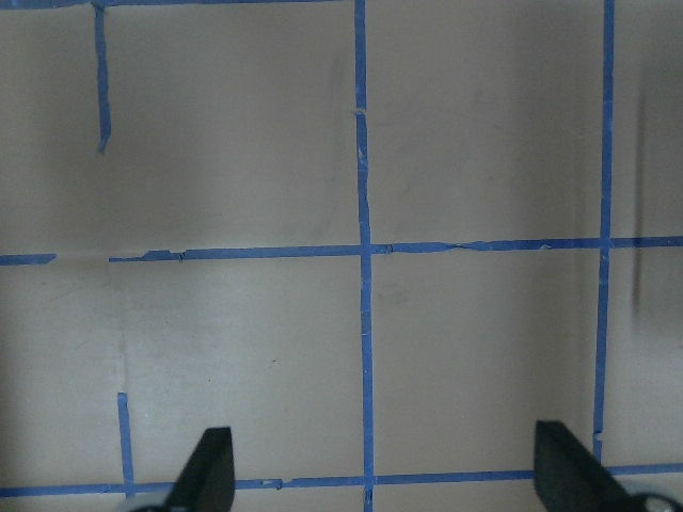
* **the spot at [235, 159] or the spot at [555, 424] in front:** The spot at [555, 424]
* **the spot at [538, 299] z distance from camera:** 497 mm
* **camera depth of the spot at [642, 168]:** 486 mm
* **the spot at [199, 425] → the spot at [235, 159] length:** 269 mm
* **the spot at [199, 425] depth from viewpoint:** 503 mm
